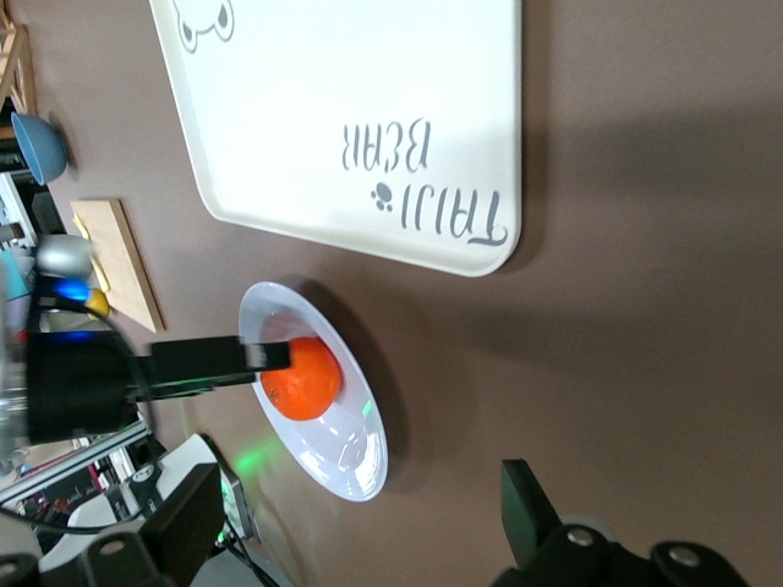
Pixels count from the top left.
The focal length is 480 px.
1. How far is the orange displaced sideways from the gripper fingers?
Left: 6.5 centimetres.
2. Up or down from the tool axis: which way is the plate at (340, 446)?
Down.
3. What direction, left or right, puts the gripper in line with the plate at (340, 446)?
Left.
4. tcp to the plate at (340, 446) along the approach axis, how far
28.1 centimetres.
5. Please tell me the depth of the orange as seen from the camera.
40.5 centimetres.
